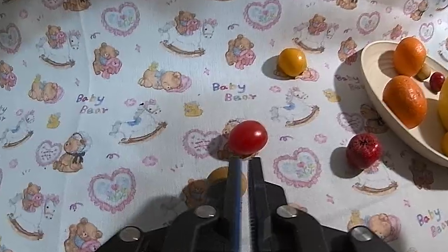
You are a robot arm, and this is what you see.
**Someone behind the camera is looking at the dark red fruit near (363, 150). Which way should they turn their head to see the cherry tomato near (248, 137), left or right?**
Left.

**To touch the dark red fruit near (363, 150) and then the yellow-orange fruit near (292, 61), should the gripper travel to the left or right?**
Left.

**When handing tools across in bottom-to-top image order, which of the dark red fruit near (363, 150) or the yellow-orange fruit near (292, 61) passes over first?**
The dark red fruit.

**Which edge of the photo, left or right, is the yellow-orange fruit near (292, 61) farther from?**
Left.

